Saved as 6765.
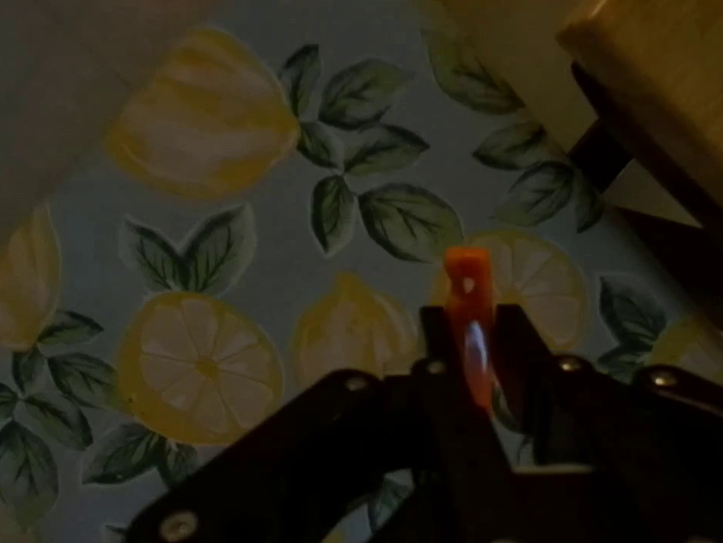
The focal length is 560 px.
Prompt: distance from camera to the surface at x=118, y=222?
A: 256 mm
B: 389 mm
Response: A

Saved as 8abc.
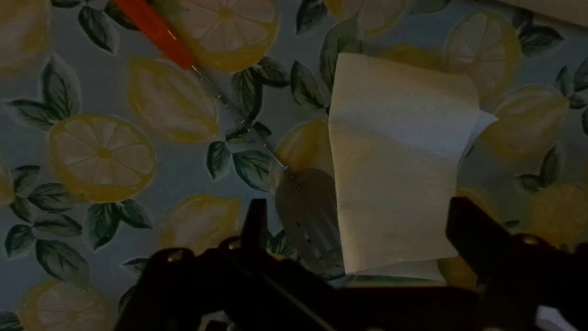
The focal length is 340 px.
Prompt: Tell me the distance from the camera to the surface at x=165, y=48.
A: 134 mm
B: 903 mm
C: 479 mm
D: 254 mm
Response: D

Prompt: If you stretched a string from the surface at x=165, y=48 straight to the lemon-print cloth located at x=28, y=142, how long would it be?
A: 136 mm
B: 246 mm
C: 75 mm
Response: A

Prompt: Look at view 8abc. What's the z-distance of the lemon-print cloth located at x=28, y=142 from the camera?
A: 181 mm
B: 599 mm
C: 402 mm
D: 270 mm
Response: D

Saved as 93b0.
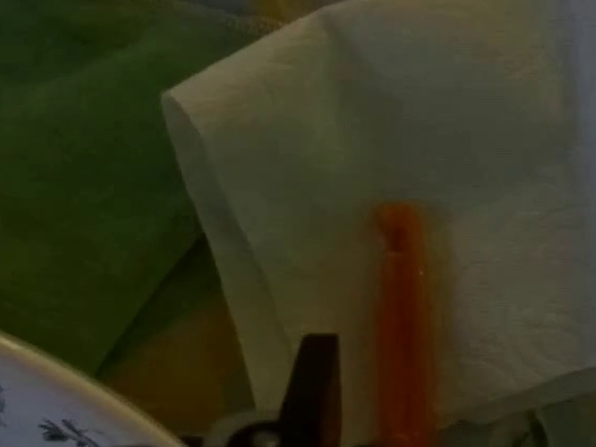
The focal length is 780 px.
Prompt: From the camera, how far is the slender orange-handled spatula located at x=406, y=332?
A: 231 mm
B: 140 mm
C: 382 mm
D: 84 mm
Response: A

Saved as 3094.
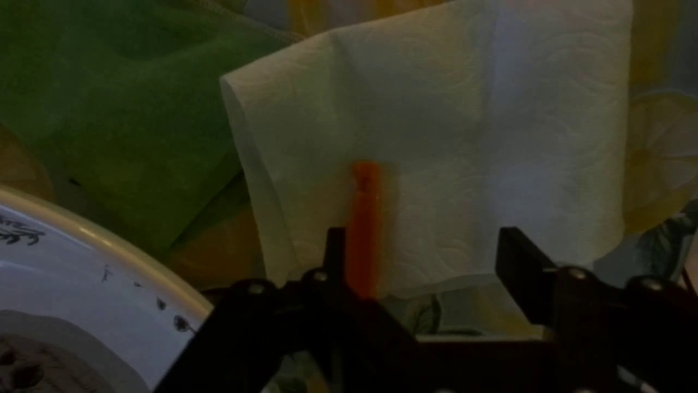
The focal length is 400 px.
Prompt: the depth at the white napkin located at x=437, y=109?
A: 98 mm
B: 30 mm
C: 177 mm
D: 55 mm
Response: C

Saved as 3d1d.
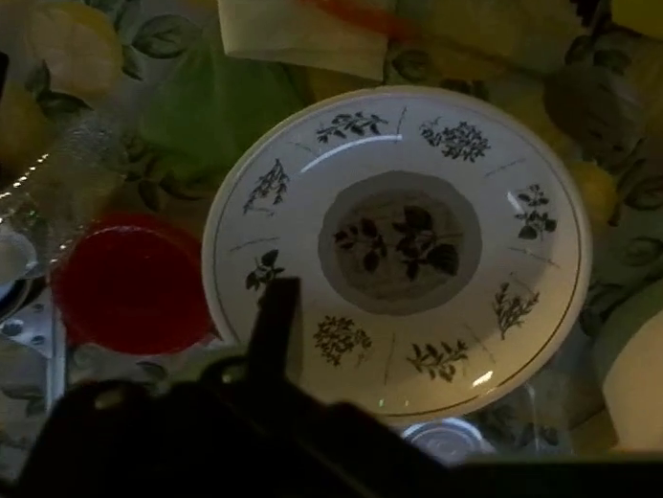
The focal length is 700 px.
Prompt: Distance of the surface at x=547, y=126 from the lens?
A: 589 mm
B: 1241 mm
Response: A

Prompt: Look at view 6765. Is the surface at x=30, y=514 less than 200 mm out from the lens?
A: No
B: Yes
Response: A

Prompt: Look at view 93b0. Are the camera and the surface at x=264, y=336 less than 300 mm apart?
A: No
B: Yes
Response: B

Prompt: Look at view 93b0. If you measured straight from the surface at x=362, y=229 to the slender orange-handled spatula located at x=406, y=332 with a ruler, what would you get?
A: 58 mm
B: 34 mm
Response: B

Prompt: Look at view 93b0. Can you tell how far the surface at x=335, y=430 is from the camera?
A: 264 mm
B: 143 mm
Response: B

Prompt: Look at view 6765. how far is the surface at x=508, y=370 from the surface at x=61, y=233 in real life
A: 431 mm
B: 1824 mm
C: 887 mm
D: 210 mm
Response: D

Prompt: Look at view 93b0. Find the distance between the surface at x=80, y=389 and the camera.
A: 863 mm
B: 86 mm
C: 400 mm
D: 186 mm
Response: D

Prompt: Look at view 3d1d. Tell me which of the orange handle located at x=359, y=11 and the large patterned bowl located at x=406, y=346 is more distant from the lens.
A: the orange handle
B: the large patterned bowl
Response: B

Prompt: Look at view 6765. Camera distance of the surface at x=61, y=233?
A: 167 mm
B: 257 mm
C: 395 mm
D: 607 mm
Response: B

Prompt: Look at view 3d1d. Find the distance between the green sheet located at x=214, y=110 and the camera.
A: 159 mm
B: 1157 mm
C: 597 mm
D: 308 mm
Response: C

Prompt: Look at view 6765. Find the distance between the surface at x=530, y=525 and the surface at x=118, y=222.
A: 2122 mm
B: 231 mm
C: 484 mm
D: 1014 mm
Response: B

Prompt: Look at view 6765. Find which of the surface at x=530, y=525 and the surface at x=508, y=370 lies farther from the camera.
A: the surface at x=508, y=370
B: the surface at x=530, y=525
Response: A

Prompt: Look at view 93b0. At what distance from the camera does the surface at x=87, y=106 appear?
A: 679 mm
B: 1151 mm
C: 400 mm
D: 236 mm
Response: D

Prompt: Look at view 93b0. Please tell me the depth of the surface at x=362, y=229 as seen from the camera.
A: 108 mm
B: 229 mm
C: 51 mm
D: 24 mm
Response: B

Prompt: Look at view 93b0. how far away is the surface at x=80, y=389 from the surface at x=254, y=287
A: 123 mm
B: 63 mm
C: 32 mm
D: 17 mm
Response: B

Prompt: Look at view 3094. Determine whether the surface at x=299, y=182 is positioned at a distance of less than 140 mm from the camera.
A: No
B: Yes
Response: A

